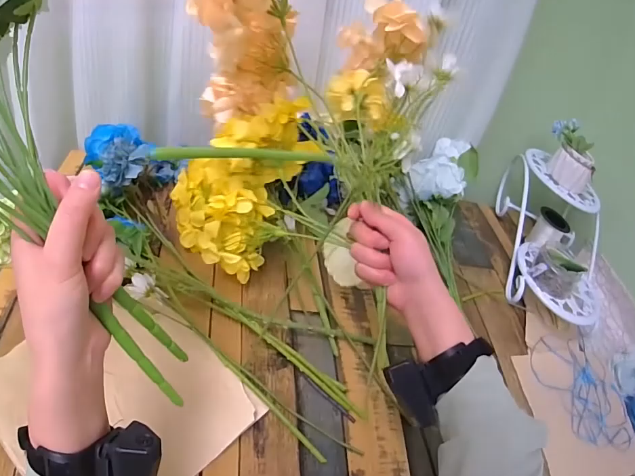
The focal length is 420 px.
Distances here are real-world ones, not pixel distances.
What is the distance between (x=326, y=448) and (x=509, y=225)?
85.8 centimetres

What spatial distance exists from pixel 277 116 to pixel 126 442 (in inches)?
15.91

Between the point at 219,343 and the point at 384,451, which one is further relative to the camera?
the point at 219,343

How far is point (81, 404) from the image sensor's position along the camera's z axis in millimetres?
210

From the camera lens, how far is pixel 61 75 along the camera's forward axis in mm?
730

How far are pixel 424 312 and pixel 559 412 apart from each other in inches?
17.28

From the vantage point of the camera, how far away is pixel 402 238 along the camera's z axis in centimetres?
41.5

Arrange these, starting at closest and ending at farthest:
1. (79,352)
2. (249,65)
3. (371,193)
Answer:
(79,352), (371,193), (249,65)

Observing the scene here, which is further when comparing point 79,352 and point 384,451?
point 384,451

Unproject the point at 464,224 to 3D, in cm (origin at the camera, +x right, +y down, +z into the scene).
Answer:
(35.8, -3.7, 97.4)

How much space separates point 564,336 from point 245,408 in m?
0.679

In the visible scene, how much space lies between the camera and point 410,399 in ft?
1.282

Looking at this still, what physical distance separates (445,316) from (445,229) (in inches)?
17.57

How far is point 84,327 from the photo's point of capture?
21.3 cm

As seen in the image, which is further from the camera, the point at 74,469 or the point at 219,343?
the point at 219,343

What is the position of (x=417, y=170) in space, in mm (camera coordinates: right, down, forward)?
(198, -133, 801)

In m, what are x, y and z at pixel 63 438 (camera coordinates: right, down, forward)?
(-0.156, 0.126, 0.205)

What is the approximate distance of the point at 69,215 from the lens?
7.82 inches

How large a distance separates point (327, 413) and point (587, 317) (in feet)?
1.968

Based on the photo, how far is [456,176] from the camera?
786mm

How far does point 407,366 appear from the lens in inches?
15.66

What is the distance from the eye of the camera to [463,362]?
0.379m

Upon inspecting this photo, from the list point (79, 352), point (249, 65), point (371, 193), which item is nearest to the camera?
point (79, 352)
